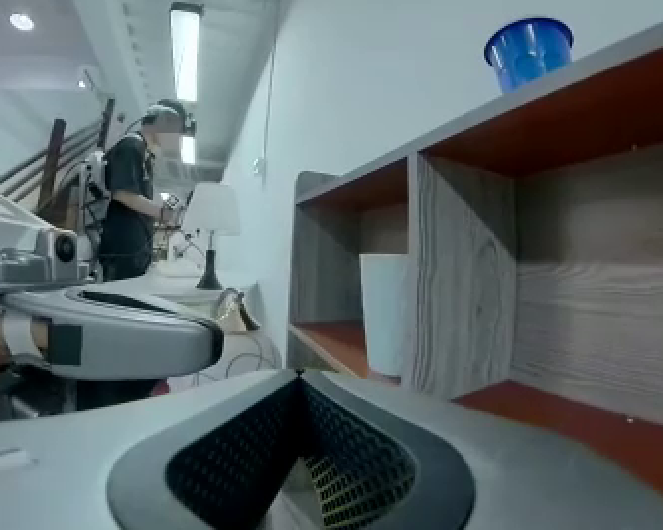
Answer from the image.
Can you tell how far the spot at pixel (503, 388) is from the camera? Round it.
about 10 inches
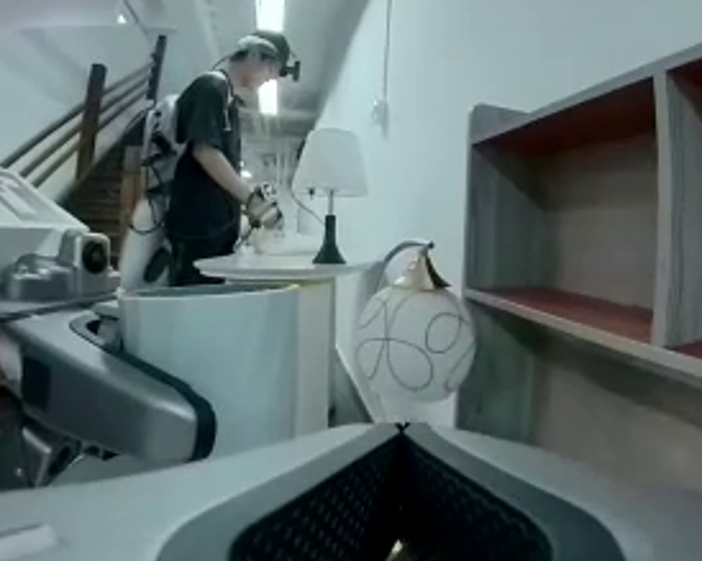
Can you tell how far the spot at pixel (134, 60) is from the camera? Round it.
about 172 inches
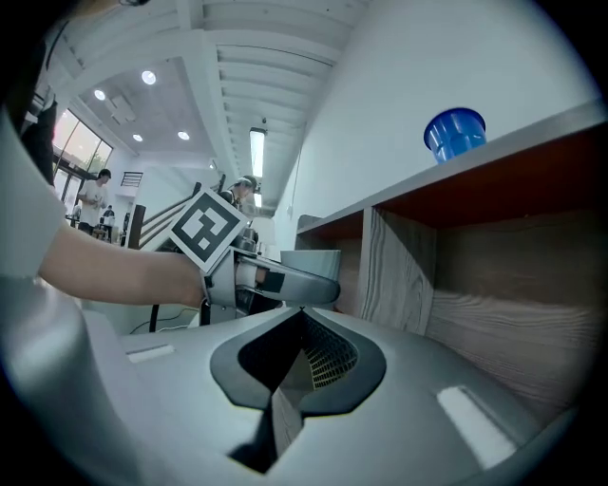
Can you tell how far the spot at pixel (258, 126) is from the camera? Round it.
about 66 inches
